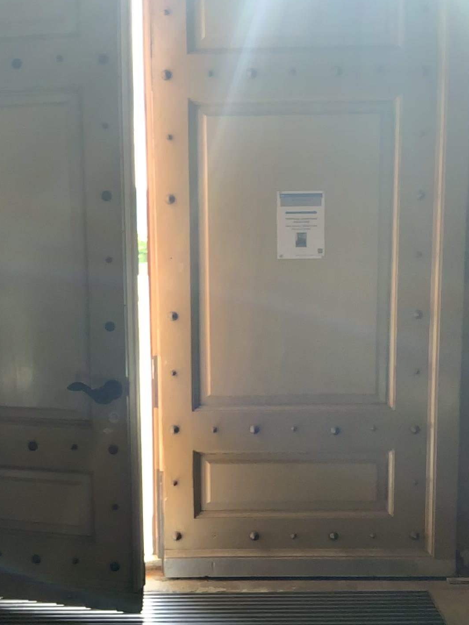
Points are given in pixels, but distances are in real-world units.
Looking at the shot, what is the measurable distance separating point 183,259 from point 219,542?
1322 millimetres

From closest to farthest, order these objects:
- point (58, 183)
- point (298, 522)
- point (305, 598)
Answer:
point (58, 183) < point (305, 598) < point (298, 522)

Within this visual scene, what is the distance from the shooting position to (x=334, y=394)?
10.5 feet

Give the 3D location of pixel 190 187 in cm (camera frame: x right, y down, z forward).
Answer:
(-20, -55, 312)

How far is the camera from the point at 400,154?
307 centimetres

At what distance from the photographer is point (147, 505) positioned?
335 cm

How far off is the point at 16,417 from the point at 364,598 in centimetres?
170

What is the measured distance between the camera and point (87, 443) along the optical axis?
293 centimetres

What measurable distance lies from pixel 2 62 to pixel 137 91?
561mm

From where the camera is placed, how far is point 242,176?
10.2 ft

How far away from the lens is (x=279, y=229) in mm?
3123

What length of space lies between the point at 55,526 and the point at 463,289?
6.72 feet

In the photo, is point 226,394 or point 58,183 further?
point 226,394

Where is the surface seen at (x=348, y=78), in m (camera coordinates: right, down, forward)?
(0.49, -1.01, 3.05)

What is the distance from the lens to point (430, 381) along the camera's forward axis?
3156mm

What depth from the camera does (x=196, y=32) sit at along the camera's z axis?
3.05 meters

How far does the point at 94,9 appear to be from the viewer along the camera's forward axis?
8.99ft

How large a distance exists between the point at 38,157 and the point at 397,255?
5.19 feet

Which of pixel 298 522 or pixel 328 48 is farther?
pixel 298 522

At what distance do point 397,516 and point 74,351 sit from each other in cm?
165

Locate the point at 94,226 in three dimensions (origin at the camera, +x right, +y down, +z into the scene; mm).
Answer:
(-560, -345, 2828)

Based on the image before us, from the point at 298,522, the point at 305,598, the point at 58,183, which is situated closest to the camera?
the point at 58,183
